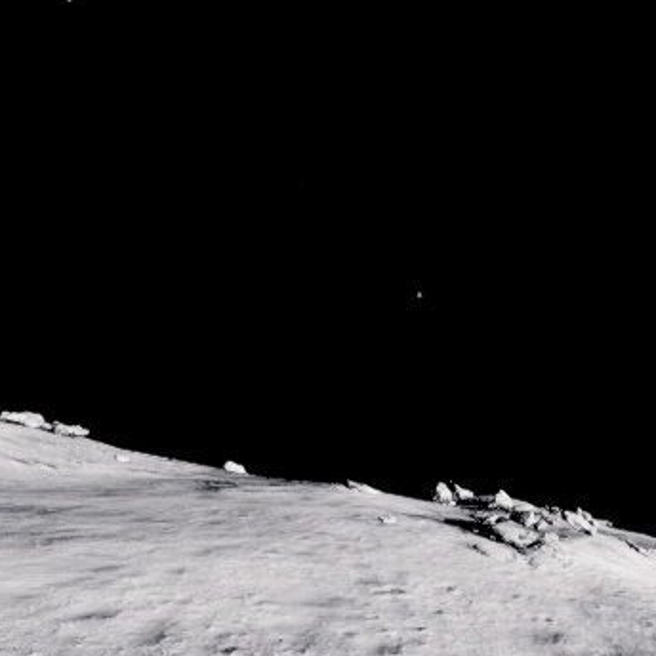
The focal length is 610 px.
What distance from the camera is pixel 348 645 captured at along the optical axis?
27.9 ft

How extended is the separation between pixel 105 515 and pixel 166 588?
526 cm

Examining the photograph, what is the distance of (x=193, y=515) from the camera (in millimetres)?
15441

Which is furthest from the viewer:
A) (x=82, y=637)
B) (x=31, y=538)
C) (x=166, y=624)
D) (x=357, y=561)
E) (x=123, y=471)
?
(x=123, y=471)

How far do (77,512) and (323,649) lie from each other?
28.0ft

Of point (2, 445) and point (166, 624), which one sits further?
point (2, 445)

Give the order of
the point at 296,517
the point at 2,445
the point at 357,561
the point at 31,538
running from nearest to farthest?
the point at 31,538, the point at 357,561, the point at 296,517, the point at 2,445

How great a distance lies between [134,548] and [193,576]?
2004 mm

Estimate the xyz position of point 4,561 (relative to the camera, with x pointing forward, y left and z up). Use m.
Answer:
(10.22, 5.26, -3.95)

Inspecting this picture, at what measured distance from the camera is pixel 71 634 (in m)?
7.74

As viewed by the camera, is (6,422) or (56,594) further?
(6,422)

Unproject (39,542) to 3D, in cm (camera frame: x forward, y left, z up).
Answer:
(1167, 538, -416)

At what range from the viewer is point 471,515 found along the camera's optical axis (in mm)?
25057

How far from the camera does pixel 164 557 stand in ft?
37.7

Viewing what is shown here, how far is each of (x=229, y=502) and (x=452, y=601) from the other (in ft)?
27.4

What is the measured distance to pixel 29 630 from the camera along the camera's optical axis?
7713mm

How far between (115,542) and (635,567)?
53.6 feet

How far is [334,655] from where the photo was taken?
8.10m

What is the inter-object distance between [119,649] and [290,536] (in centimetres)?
688

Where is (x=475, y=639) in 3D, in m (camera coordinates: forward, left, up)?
(9.52, -2.50, -5.33)

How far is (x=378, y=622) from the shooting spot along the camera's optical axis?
9634 millimetres

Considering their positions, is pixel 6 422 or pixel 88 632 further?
pixel 6 422

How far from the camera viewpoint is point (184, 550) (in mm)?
12166
